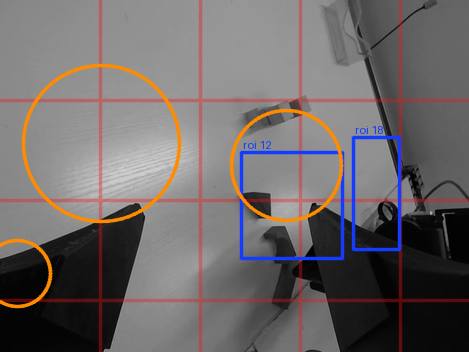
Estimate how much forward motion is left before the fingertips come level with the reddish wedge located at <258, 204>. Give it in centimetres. 19.0cm.
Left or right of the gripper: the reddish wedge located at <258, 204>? Right.
